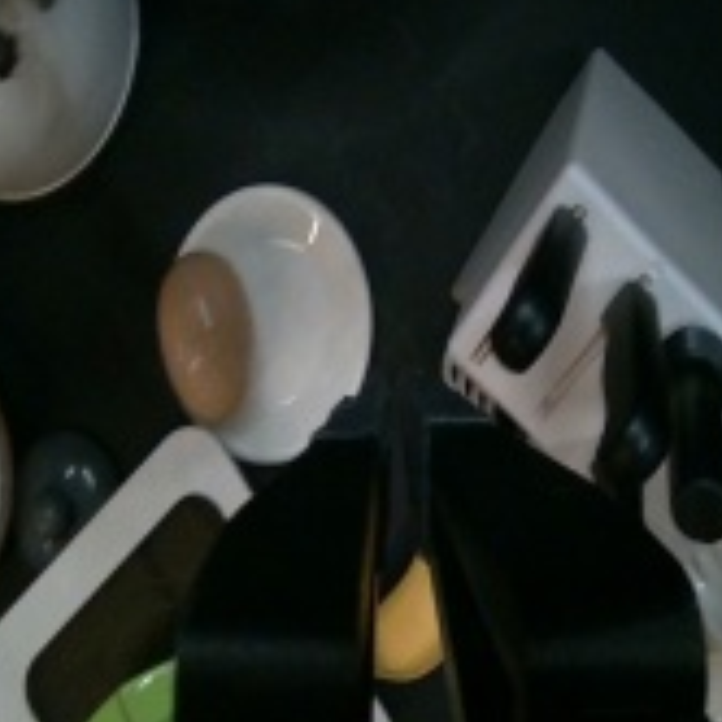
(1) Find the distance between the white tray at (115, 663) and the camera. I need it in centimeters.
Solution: 32.0 cm
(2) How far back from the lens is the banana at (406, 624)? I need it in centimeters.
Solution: 31.4 cm
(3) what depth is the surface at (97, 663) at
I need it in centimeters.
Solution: 32.0 cm
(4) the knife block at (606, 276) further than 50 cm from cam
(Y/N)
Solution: N
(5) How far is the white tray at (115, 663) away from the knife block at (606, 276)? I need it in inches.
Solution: 9.9 in
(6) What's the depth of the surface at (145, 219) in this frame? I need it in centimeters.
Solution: 33.9 cm
